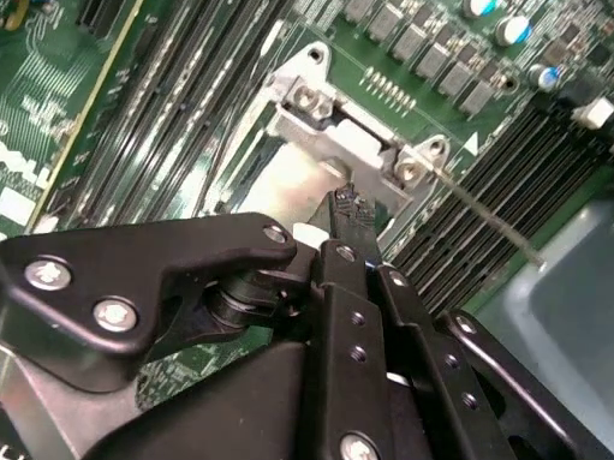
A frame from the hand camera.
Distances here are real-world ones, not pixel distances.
The direct distance between the spot at x=260, y=399 and the spot at x=3, y=147 works out to 16 centimeters.
A string stretched from the spot at x=419, y=11 to the spot at x=553, y=440 would measure 13 centimeters.
Of the two, the spot at x=3, y=147 and the spot at x=553, y=440, the one nearest the camera is the spot at x=553, y=440.
Comparing the spot at x=164, y=285 and the spot at x=419, y=11, the more distant object is the spot at x=419, y=11.
Along the camera's viewing axis, the spot at x=528, y=89 is 17 centimeters out.
